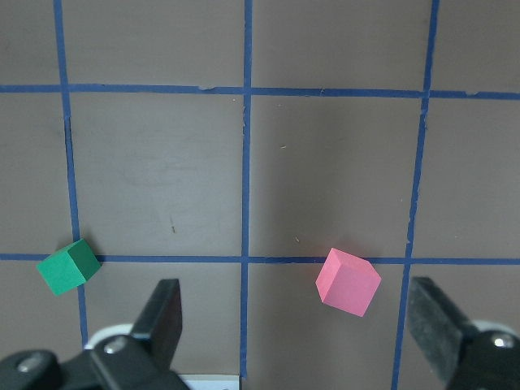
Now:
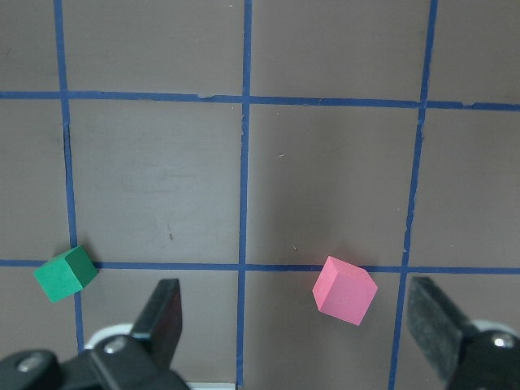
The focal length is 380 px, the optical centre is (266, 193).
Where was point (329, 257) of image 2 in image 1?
[332, 249]
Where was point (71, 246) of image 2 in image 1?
[74, 239]
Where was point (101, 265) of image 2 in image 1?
[104, 258]
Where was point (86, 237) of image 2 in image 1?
[89, 230]
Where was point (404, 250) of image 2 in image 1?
[407, 241]
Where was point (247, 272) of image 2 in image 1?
[250, 264]
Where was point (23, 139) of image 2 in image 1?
[25, 133]
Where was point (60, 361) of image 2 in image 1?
on the gripper
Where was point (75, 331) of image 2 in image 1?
[80, 324]
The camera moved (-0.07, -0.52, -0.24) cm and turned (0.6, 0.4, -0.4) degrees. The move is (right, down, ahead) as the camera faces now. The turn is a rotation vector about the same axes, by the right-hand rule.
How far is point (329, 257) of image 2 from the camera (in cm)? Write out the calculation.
Same point in image 1: (332, 249)
Lens distortion: small
Without the rotation = (332, 249) rotated by (-0.6, -0.4, 0.4) degrees = (329, 253)
Parallax in y = 253 - 257 = -4 px, too small to triangulate
Depth ~ 54.4 cm
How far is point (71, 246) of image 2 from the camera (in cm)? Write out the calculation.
Same point in image 1: (74, 239)
Lens distortion: small
Without the rotation = (74, 239) rotated by (-0.6, -0.4, 0.4) degrees = (70, 242)
Parallax in y = 242 - 246 = -4 px, too small to triangulate
Depth ~ 53.6 cm
